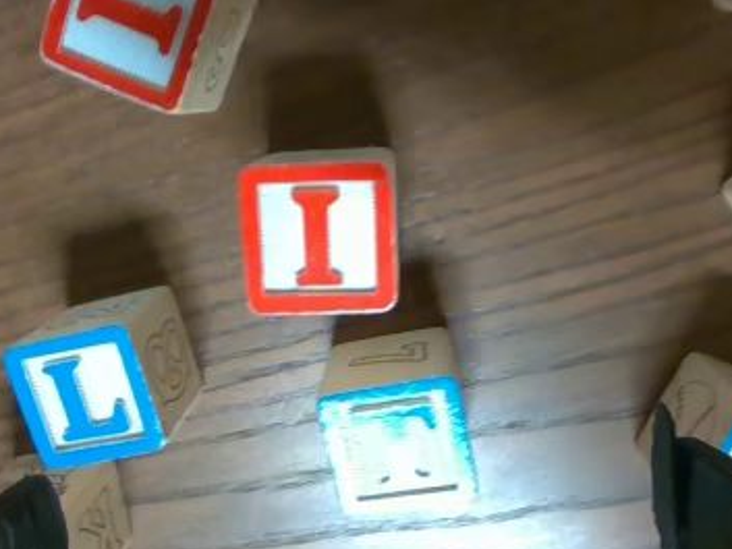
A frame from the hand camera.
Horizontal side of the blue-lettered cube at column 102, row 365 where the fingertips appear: right
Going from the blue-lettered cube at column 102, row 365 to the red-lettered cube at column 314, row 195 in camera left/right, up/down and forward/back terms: 4.6 centimeters to the right, 3.5 centimeters up and 1.4 centimeters back.
